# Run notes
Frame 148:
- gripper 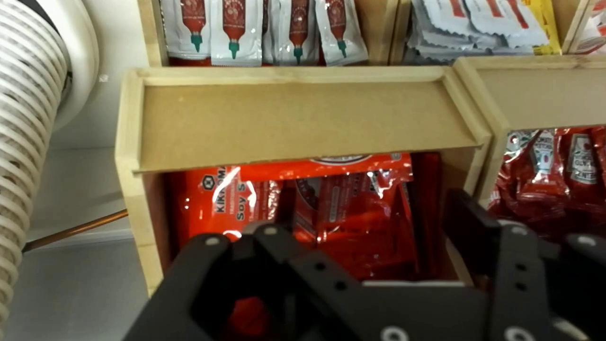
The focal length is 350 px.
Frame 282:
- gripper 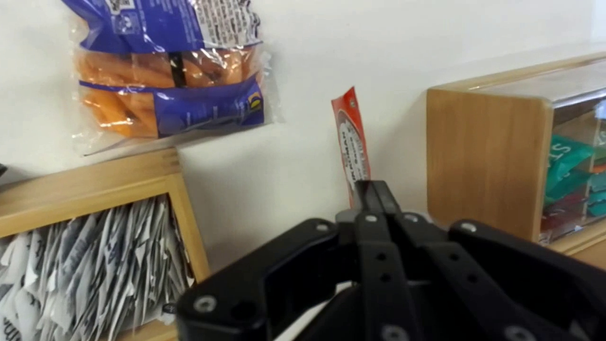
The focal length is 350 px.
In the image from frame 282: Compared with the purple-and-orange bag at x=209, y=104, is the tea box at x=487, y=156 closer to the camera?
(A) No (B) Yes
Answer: (A) No
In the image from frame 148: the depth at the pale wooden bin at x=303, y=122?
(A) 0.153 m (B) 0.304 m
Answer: (A) 0.153 m
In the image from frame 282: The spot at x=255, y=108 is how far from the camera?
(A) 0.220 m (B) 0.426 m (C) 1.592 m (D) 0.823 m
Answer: (A) 0.220 m
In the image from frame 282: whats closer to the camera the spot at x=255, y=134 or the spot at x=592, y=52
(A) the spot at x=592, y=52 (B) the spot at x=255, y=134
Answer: (B) the spot at x=255, y=134
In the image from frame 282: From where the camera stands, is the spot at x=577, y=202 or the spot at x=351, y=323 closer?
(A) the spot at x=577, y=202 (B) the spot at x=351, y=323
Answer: (B) the spot at x=351, y=323
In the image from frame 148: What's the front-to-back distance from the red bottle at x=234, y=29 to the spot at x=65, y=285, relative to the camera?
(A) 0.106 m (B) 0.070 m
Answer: (B) 0.070 m
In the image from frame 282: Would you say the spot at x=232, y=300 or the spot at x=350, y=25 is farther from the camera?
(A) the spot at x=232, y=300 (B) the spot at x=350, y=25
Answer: (B) the spot at x=350, y=25
